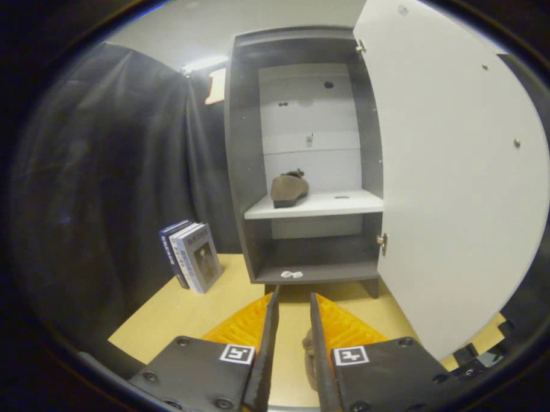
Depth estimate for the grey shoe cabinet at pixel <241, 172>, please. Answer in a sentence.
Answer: The camera's distance to the grey shoe cabinet at pixel <241, 172> comes out to 45.9 cm.
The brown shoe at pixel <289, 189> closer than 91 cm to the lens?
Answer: Yes
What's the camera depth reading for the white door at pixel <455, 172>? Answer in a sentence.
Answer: The white door at pixel <455, 172> sits 17.0 cm from the camera.
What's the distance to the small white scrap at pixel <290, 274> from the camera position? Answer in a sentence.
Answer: In this image, the depth of the small white scrap at pixel <290, 274> is roughly 50.9 cm.
